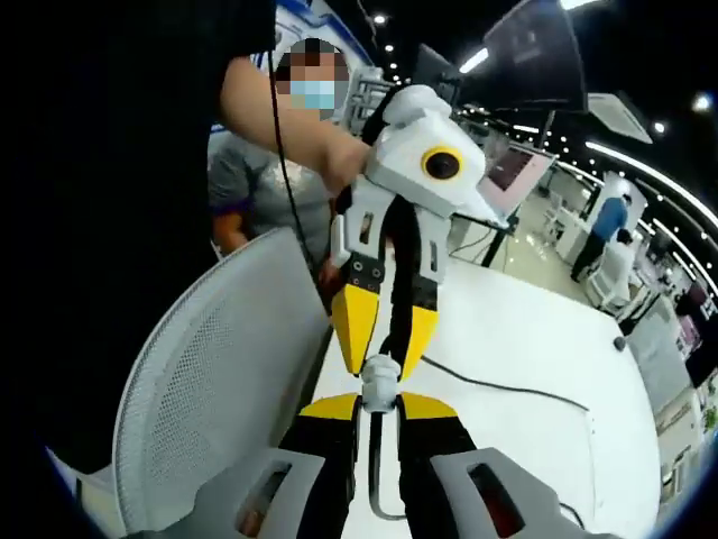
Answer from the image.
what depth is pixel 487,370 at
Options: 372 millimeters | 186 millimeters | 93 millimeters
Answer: 372 millimeters
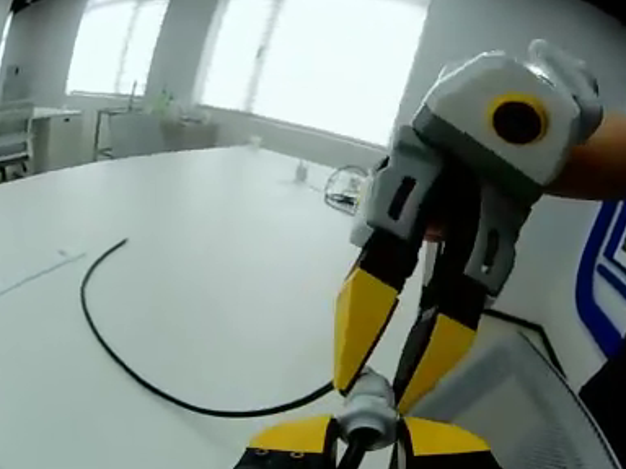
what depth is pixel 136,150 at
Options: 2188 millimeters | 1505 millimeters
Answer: 1505 millimeters
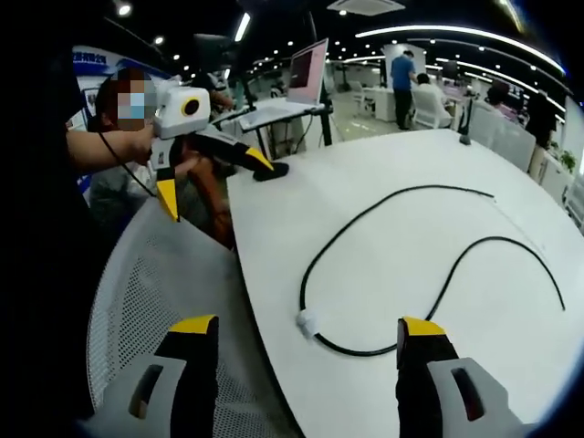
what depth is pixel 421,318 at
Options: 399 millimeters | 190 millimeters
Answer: 190 millimeters
